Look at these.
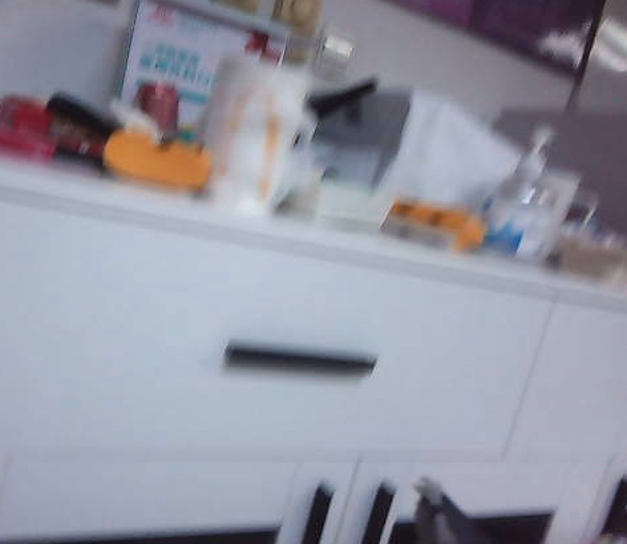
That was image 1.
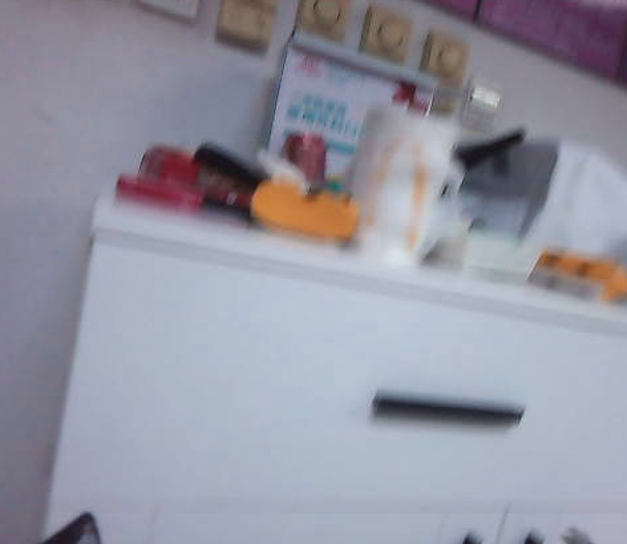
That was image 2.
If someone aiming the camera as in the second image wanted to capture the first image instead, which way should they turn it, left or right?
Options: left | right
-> right
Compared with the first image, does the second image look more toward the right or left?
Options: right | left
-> left
